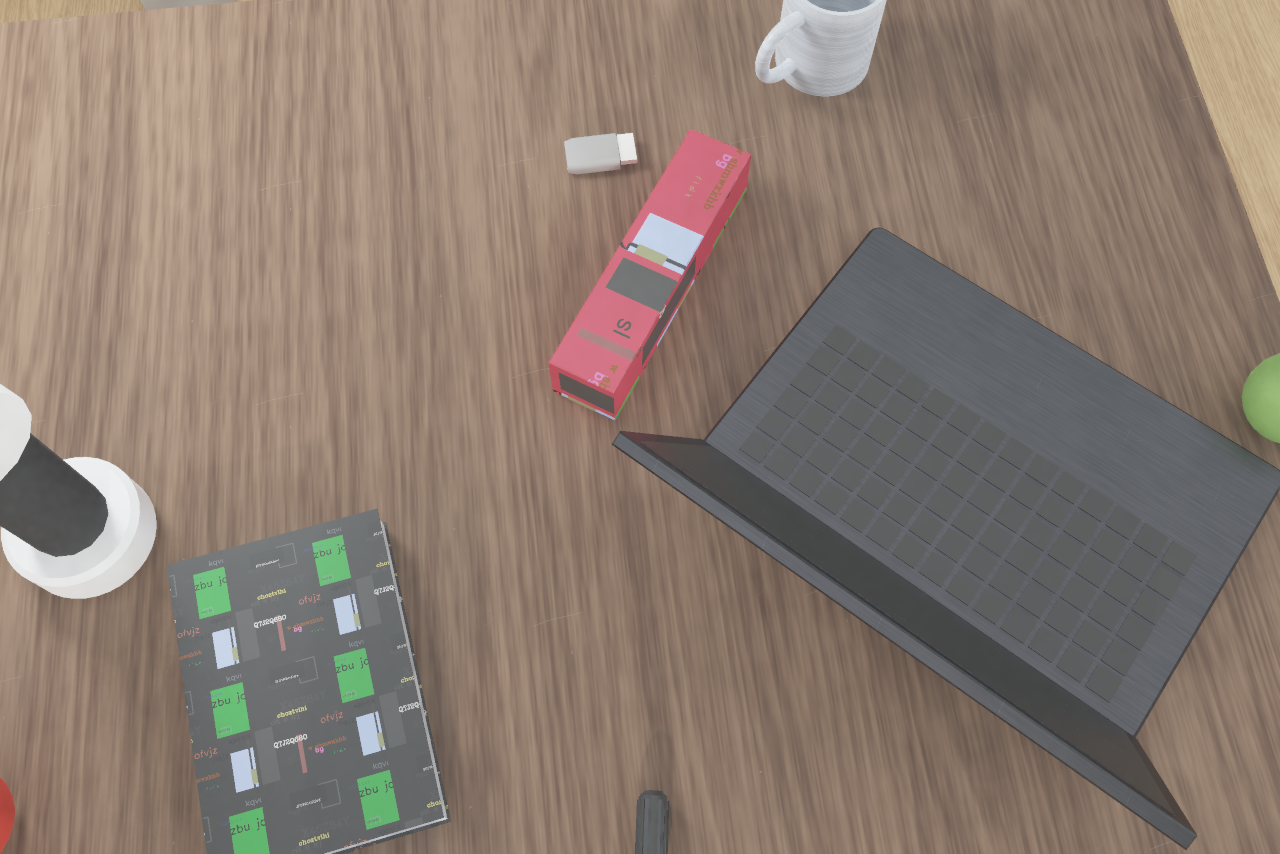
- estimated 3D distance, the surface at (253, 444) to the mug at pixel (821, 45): 47.0 centimeters.
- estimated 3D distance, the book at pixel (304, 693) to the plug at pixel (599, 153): 41.6 centimeters.
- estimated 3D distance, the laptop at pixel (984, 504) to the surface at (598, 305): 27.1 centimeters.
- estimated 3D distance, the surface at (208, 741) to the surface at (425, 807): 12.9 centimeters.
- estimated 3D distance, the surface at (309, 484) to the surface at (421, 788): 21.1 centimeters.
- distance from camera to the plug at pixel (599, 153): 84.3 centimeters.
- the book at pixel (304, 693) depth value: 67.8 centimeters.
